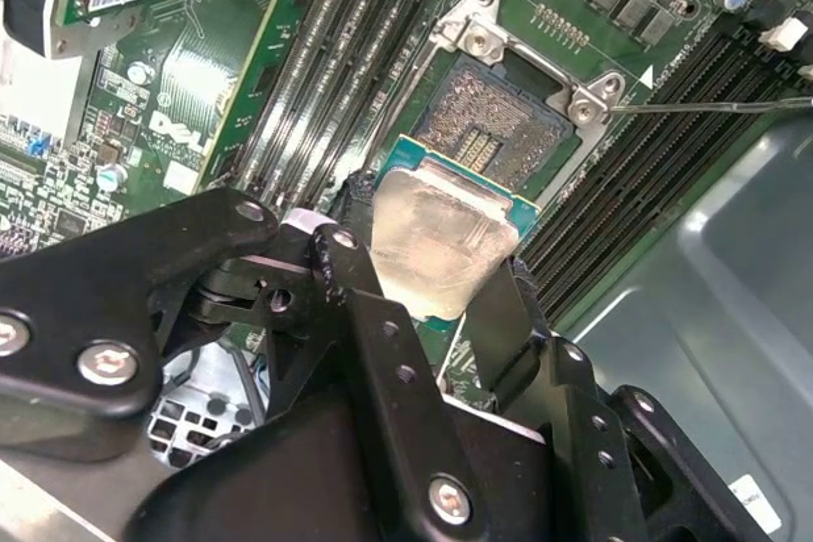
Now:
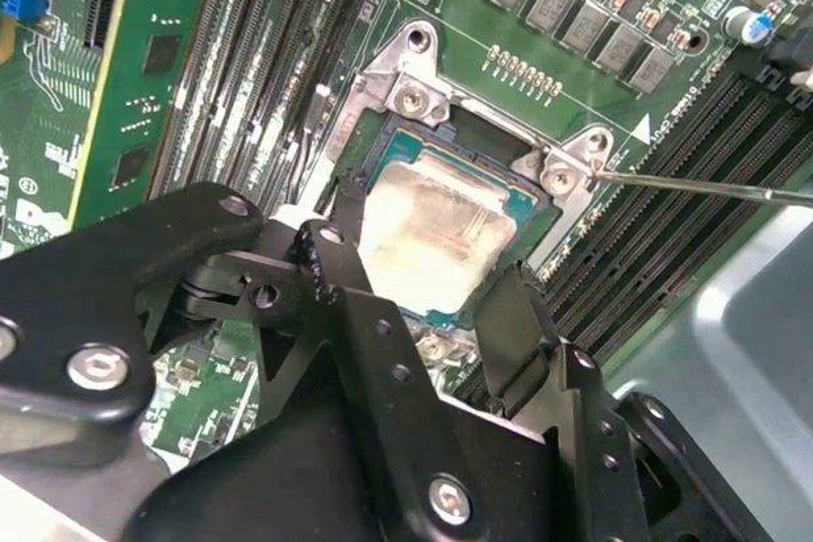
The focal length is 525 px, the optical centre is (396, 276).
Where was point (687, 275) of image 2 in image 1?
[676, 199]
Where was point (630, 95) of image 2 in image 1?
[640, 48]
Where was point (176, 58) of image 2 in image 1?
out of view
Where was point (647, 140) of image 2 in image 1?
[651, 85]
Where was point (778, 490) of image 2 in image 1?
[736, 343]
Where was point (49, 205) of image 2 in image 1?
[178, 116]
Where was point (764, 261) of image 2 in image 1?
[736, 188]
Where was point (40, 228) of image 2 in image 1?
[167, 136]
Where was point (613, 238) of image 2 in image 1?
[620, 165]
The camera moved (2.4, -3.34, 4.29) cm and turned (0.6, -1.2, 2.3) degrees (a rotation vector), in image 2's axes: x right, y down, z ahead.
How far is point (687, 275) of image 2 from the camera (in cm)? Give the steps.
Match in image 1: (676, 199)
Lens distortion: small
With the camera's turn undone = (676, 199) rotated by (-0.6, 1.2, -2.3) degrees = (687, 192)
Disparity in y = 192 - 275 = -83 px
Pixels from centre = 192 - 276 = -84 px
Depth = (focal length × move down - pixels from centre × move ahead) / disparity = (525 × (-3.34) - (-84) × 4.29) / (-83) = (-1753.5 - (-360.36)) / (-83) = -1393.14 / (-83) = 16.8 cm
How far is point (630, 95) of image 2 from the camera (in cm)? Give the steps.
Match in image 1: (640, 48)
Lens distortion: small
With the camera's turn undone = (640, 48) rotated by (-0.6, 1.2, -2.3) degrees = (643, 42)
Disparity in y = 42 - 95 = -53 px
Pixels from centre = 42 - 276 = -234 px
Depth = (focal length × move down - pixels from centre × move ahead) / disparity = (525 × (-3.34) - (-234) × 4.29) / (-53) = (-1753.5 - (-1003.86)) / (-53) = -749.64 / (-53) = 14.1 cm
